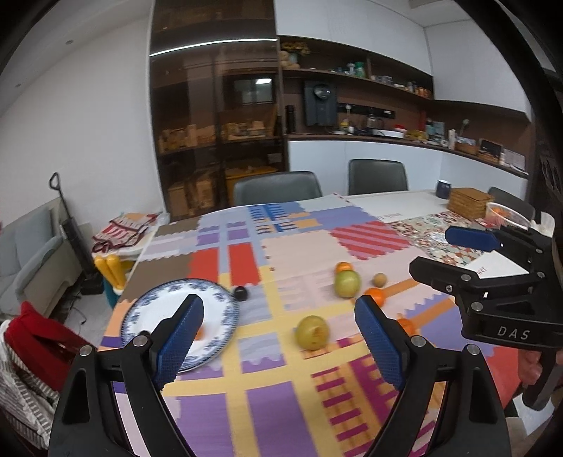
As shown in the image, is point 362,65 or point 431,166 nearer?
point 362,65

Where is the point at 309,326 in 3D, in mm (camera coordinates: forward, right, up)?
(264, 39, -113)

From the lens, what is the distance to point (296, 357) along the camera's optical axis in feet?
0.871

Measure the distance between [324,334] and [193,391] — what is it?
193 millimetres

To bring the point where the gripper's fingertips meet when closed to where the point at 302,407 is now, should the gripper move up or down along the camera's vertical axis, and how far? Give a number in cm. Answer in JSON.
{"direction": "down", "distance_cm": 16.4}

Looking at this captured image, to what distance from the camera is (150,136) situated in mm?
1053

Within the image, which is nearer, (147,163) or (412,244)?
(412,244)

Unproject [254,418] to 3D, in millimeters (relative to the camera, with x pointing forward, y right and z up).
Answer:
(187, -29, -209)

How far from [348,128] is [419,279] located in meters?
1.717

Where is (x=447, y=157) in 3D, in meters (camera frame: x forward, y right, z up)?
(1.459, 1.578, 0.767)

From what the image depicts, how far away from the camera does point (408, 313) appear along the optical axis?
1.011ft

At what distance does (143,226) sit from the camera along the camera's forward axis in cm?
127.7

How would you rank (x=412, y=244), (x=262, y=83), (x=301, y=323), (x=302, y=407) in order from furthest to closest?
(x=262, y=83) → (x=412, y=244) → (x=301, y=323) → (x=302, y=407)

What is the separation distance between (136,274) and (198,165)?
1.041 m

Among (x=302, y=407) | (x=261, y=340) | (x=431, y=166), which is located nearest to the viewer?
(x=302, y=407)

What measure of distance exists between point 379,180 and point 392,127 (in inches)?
47.83

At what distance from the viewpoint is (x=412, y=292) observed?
351 mm

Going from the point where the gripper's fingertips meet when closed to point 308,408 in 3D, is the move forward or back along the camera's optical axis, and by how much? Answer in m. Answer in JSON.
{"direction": "forward", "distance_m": 0.066}

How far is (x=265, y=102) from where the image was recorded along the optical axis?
3.977 ft

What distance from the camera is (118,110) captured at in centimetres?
110.3

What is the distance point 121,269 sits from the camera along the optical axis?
1.049 m

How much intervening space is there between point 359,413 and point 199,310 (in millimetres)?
228

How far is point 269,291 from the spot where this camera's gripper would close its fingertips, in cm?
27.2

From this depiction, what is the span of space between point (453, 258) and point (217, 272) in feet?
1.918

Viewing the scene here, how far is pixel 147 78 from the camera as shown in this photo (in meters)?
0.874

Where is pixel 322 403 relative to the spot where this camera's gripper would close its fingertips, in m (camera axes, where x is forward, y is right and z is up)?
(0.070, 0.052, -0.162)

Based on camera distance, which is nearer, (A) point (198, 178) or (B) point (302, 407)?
(B) point (302, 407)
